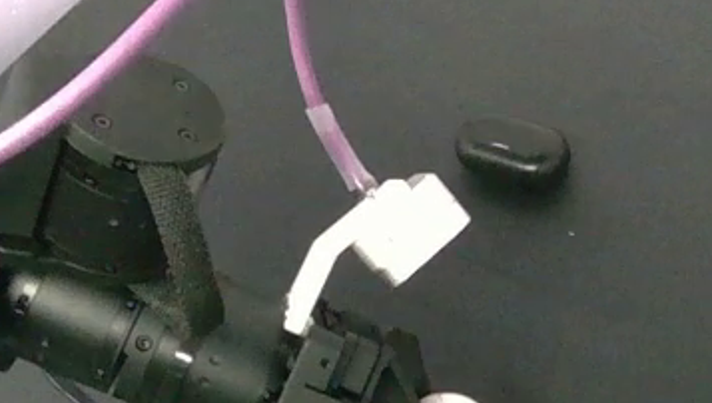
1. Compared with the surface at 403,108, is the surface at 611,272 farther from the camera?
Nope.
2. Hey, which is nearer the camera, the surface at 551,14 or the black glossy oval case @ 513,152?
That would be the black glossy oval case @ 513,152.
3. Work out whether the surface at 385,372 or the surface at 545,128 is the more distant one.
My answer is the surface at 545,128.
4. Would the surface at 519,162 be farther from the viewpoint than the surface at 515,54?
Nope.
5. I'm wondering how far the black glossy oval case @ 513,152 is from the surface at 551,14. [m] No need to be exact.
Somewhere around 0.14 m.
